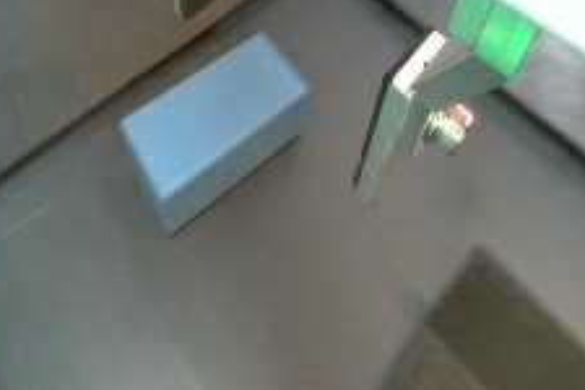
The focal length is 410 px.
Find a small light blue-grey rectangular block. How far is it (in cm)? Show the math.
Location: (188, 146)
Edges: (143, 179), (299, 75)
Size in pixels = √((299 - 143)² + (179 - 75)²) = 187 px
Actual size ≈ 10.4 cm
Distance = focal length · actual size / size in pixels = 410 · 10.4 / 187 = 22.8 cm
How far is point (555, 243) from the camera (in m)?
0.24
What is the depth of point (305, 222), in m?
0.24
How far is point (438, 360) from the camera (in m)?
0.20
